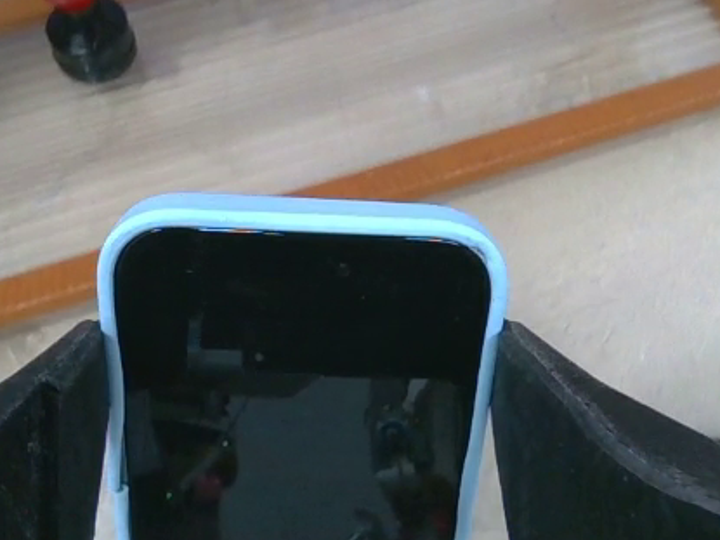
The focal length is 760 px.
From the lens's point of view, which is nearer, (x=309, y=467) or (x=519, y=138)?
(x=309, y=467)

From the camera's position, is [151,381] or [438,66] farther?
[438,66]

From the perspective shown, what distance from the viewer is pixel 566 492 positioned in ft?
0.34

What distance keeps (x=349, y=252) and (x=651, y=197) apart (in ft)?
0.88

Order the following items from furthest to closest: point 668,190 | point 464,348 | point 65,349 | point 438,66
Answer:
point 438,66, point 668,190, point 464,348, point 65,349

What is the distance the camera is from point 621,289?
342 mm

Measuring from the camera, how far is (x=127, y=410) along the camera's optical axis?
0.14 meters

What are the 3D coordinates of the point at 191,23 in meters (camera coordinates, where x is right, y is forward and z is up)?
(-0.092, 0.402, 0.134)

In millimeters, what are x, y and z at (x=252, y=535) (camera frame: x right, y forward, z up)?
(-22, 154, -54)

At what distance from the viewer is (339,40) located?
40.0cm

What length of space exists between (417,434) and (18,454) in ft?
0.26

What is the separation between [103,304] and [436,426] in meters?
0.07

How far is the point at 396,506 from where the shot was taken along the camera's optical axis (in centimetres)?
15.5

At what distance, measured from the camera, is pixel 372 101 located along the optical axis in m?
0.38

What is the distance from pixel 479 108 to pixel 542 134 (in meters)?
0.04

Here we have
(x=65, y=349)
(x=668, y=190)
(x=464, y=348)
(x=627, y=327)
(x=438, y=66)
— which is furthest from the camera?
(x=438, y=66)

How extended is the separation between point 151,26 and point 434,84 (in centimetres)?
15.5

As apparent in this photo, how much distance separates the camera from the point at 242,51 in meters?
0.40

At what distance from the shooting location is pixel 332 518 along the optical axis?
155mm

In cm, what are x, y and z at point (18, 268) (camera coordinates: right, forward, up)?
(-15.8, 33.7, 0.1)

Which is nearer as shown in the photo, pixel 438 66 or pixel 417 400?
pixel 417 400

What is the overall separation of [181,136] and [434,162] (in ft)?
0.42

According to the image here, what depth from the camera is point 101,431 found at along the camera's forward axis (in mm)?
127
